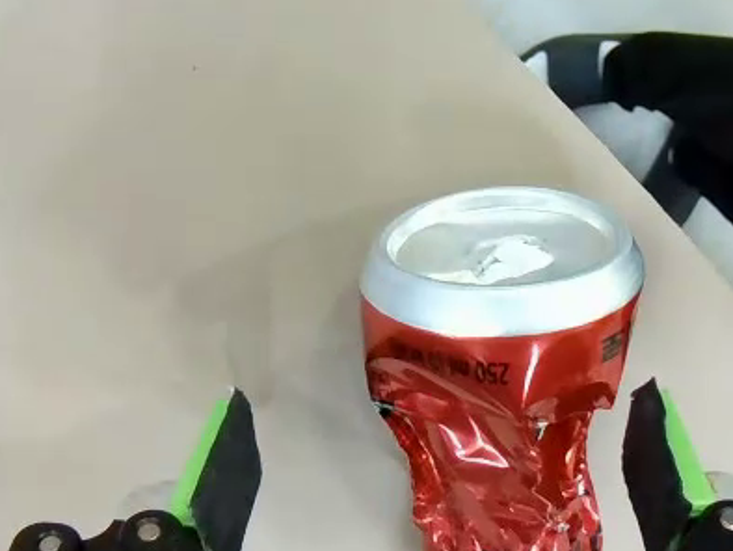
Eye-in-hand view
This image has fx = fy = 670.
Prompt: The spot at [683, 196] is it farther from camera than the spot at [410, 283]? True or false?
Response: True.

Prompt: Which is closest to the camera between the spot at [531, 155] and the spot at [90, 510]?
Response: Looking at the spot at [531, 155] and the spot at [90, 510], the camera sits closer to the spot at [531, 155].

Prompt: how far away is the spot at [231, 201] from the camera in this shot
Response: The range from the camera to the spot at [231, 201] is 14.2 cm.

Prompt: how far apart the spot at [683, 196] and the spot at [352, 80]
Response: In the real scene, the spot at [683, 196] and the spot at [352, 80] are separated by 104.3 cm, point to point.

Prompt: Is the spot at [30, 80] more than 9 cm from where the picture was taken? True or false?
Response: True.

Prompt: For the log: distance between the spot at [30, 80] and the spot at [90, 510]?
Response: Taking depth into account, the spot at [30, 80] and the spot at [90, 510] are 11.6 cm apart.

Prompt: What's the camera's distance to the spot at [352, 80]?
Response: The camera sees the spot at [352, 80] at a depth of 13.3 cm.

